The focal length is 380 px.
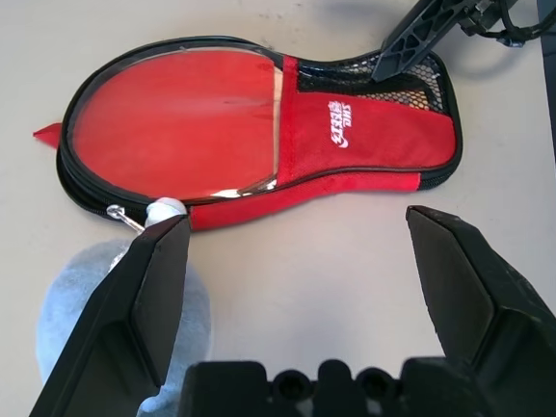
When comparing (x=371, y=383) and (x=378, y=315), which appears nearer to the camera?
(x=371, y=383)

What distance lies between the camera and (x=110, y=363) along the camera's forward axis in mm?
74

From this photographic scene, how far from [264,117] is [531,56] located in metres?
0.242

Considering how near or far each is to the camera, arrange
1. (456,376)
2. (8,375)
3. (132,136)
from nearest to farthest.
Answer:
1. (456,376)
2. (8,375)
3. (132,136)

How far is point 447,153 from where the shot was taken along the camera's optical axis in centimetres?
25.5

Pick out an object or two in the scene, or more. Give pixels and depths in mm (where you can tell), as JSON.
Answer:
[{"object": "ping-pong paddle", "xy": [181, 113], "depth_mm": 273}, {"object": "grey plush toy", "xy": [71, 296]}]

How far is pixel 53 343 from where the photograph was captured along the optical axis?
0.510 feet

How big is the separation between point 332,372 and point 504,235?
216 millimetres

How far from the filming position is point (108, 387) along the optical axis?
73mm

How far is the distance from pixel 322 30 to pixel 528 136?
0.193 meters

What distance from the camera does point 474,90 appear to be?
0.304 m

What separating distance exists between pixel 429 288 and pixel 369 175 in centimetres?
14.8

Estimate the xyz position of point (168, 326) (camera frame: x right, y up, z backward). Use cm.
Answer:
(-2.8, -3.1, -9.8)

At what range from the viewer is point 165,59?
0.303m

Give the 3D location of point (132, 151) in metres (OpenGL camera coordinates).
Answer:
(-0.098, 0.038, -0.255)

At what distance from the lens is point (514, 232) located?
237mm

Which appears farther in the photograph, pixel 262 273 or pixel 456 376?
pixel 262 273

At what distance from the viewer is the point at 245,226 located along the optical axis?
0.779 ft
